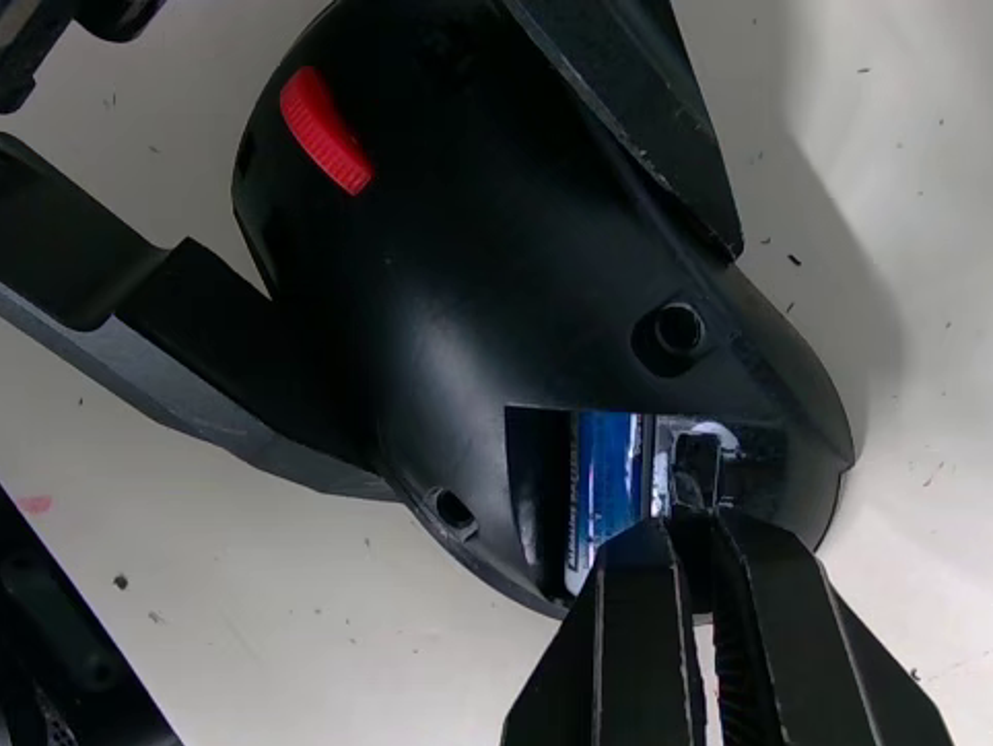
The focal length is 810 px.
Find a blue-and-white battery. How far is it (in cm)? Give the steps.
Pixel: (606, 503)
Edges: (570, 502), (647, 506)
Span in pixels = √((647 - 570)² + (506 - 502)²) = 77 px
Physical span ≈ 1.1 cm
Depth = focal length · physical span / span in pixels = 810 · 1.1 / 77 = 11.6 cm
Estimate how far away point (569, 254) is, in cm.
9.8
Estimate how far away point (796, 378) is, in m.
0.10
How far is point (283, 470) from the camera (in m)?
0.12
